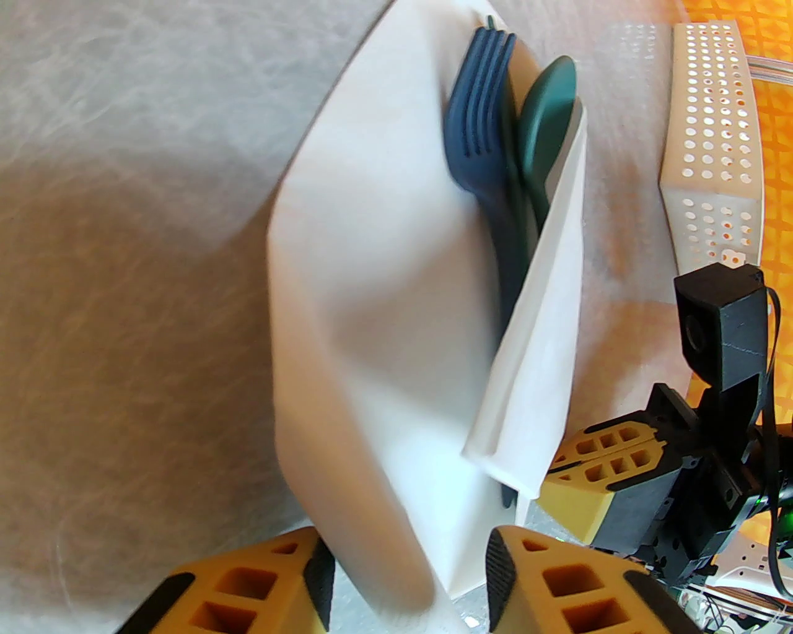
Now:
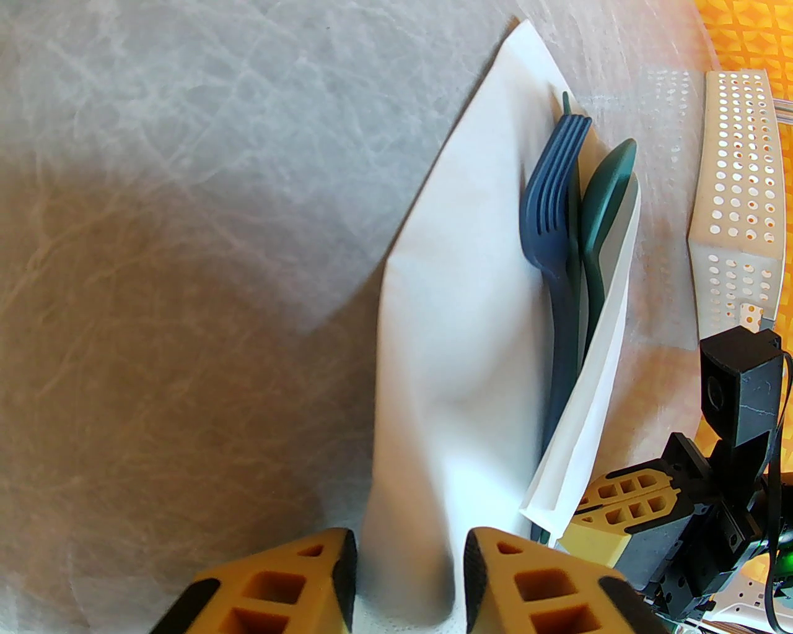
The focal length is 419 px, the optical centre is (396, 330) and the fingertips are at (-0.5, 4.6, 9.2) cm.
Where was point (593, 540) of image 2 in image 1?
[573, 500]
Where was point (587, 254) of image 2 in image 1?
[526, 175]
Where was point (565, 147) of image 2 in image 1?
[487, 61]
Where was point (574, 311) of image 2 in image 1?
[518, 238]
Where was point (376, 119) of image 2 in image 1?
[269, 45]
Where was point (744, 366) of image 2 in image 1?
[724, 300]
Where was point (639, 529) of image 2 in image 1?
[622, 486]
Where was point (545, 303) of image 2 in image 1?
[483, 232]
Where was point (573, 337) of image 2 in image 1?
[519, 268]
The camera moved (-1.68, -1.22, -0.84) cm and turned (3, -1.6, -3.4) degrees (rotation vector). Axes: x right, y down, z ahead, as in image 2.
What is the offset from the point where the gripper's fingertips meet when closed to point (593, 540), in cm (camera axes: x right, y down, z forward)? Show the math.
Same point in image 1: (573, 500)
Lens distortion: too large to triangulate
Depth ≈ 15.7 cm
Right of the camera ≈ 9.1 cm
Down from the camera ≈ 9.7 cm
Offset = (right, down, depth) - fingertips = (9.1, 9.7, 15.7) - (-0.5, 4.6, 9.2) = (9.6, 5.1, 6.5) cm
Would closing now pinch that exact spot? no
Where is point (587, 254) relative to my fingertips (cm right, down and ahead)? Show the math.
Same point in image 1: (526, 175)
Lens distortion: too large to triangulate
Depth ≈ 11.8 cm
Right of the camera ≈ 5.9 cm
Down from the camera ≈ -2.4 cm
Offset = (right, down, depth) - fingertips = (5.9, -2.4, 11.8) - (-0.5, 4.6, 9.2) = (6.4, -7.0, 2.6) cm
Would closing now pinch that exact spot? no
